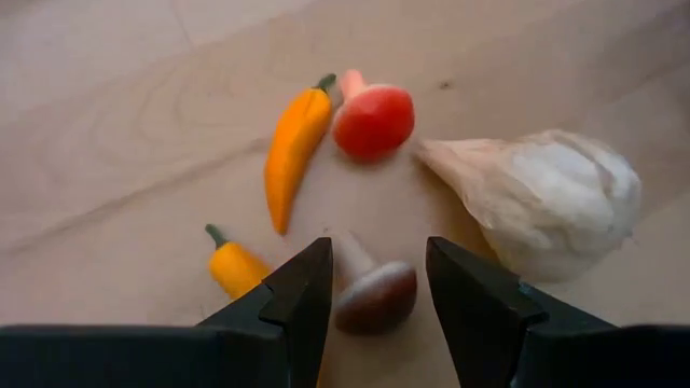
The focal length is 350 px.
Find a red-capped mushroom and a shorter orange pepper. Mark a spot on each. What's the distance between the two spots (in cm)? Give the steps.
Red-capped mushroom: pixel (371, 119), depth ≈ 11.3 cm
Shorter orange pepper: pixel (234, 265), depth ≈ 10.8 cm
Offset across the image ≈ 6.3 cm
Depth offset = 11.3 − 10.8 = 0.5 cm
Straight-line distance = √(offset across the image² + depth offset²) = √(6.3² + 0.5²) = 6.3 cm
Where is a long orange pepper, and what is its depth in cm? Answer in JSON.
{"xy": [293, 150], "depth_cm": 11.9}
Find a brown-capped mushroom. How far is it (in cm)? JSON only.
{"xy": [371, 293], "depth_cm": 10.6}
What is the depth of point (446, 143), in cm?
12.3
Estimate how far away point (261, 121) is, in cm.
13.3
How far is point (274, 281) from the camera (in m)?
0.074
